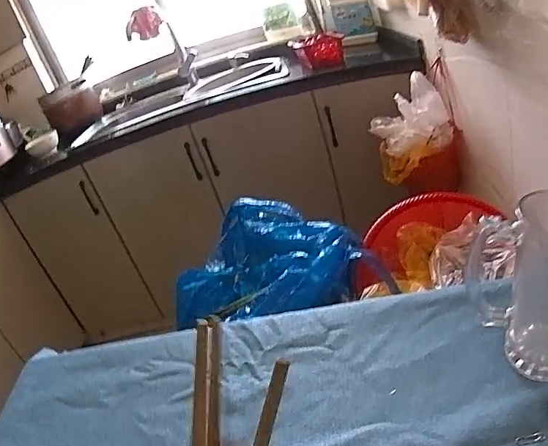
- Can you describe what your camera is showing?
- A kitchen with a sink under a window, pale cabinets with dark handles, plastic bags and a red basket on the floor, and a blue-covered table with a clear mug in front.
- Camera distance of the spot at (297, 34)? Roughly is fine. Spell it out.
- One hundred sixty-seven centimetres.
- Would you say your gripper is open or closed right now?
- It looks open, with a gap between the wooden sticks at the bottom of the view.
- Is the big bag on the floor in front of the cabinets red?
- No, it's blue.
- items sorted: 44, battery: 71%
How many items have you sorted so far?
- 44 items
- distance camera the spot at (109, 386)
Roughly is fine. Spell it out.
- Forty-six centimetres.
- depth from camera for the cloth located at (410, 428)
Roughly is fine. Spell it out.
- Thirty-four centimetres.
- Tell me the distance from the viewpoint to the spot at (429, 375). Roughly is fine. Spell it out.
- Thirty-eight centimetres.
